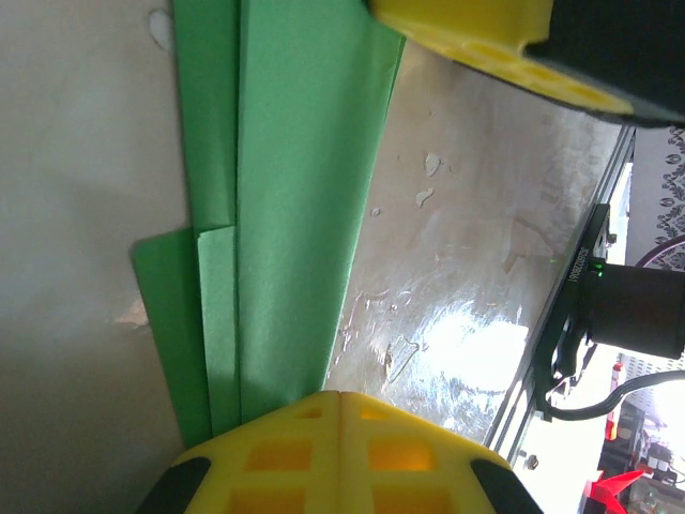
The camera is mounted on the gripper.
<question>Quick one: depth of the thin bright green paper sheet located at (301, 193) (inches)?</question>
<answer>3.2</answer>
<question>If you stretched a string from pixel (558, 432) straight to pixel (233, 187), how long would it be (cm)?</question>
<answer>38.8</answer>
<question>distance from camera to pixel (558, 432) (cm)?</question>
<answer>35.7</answer>
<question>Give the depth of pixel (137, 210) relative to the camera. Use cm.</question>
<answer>6.0</answer>
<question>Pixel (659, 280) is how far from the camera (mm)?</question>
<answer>283</answer>
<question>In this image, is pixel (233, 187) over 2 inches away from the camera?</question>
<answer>yes</answer>
